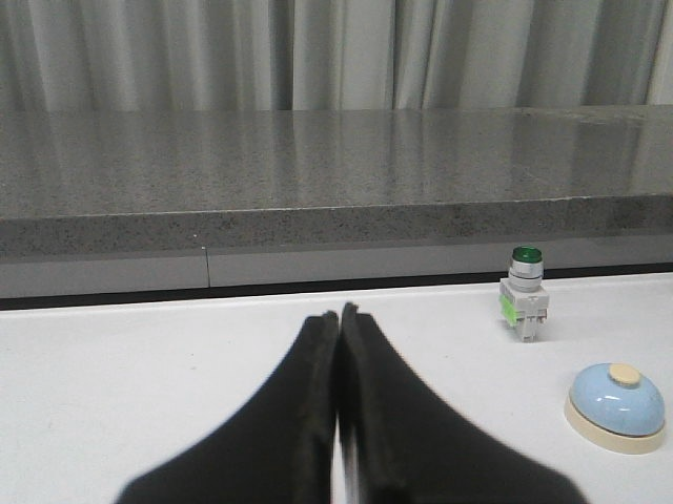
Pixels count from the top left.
Compare the depth of pixel [644, 198] and pixel [65, 95]; which is closer to the camera? Tell me briefly. -> Closer: pixel [644, 198]
Please tell me the depth of pixel [293, 450] as seen from the camera. Tell me briefly. -> About 2.6 inches.
What's the camera depth reading for pixel [371, 30]? Tell me briefly. -> That's 40.8 inches.
dist pixel [644, 198] to pixel [293, 450]? Tell me briefly. -> ~22.7 inches
How much is the distance from pixel [371, 30] to pixel [65, 95]? Tell me briefly. -> They're about 24.4 inches apart.
Estimate, in the real 3D scene, the distance from pixel [565, 400] to pixel [56, 232]. Tell me briefly. -> Around 18.0 inches, point to point.
How much distance separates the camera from pixel [385, 487]? Tell me briefly. -> That's 2.3 inches.
